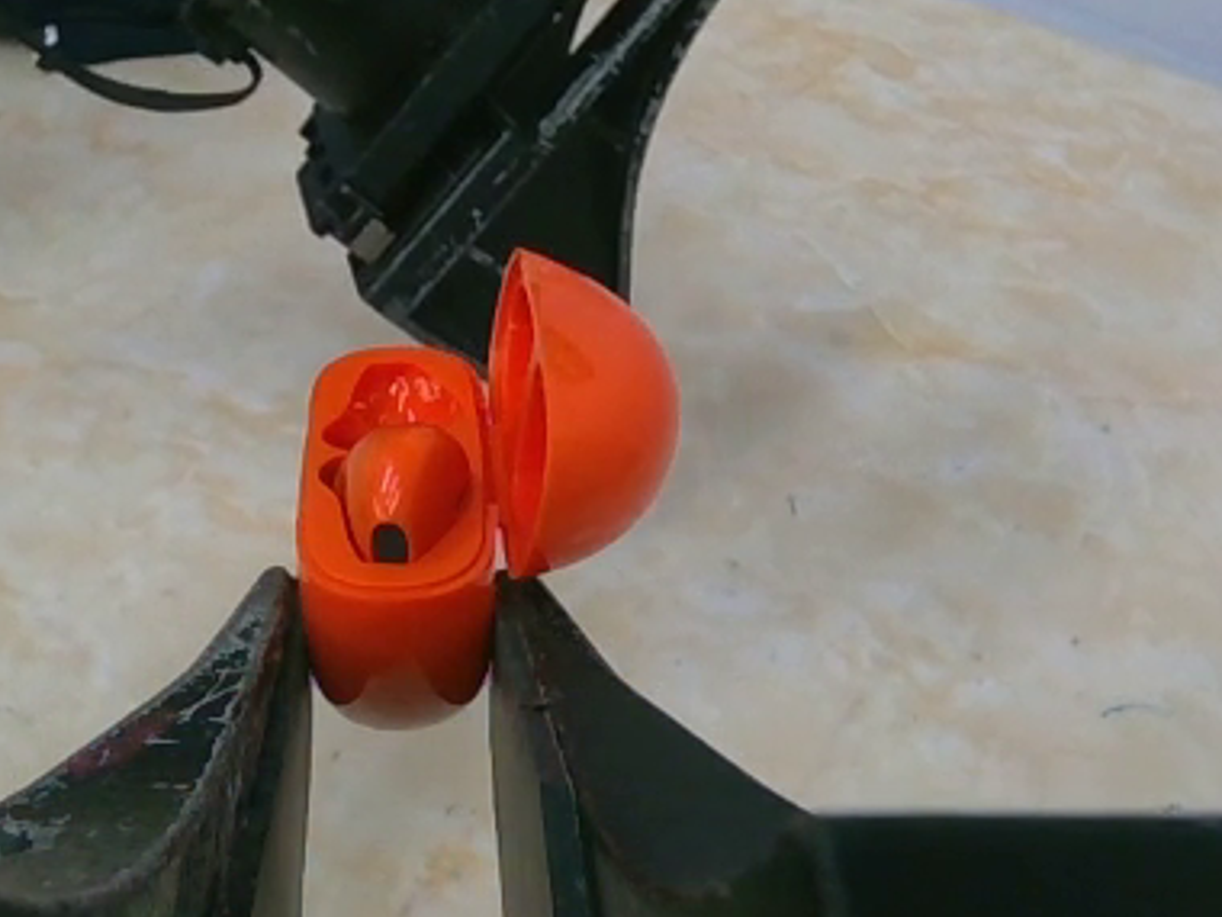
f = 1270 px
width of the lid in scene	20 millimetres
distance between the lid at (583,384) and the orange charging case at (432,471)	18 millimetres
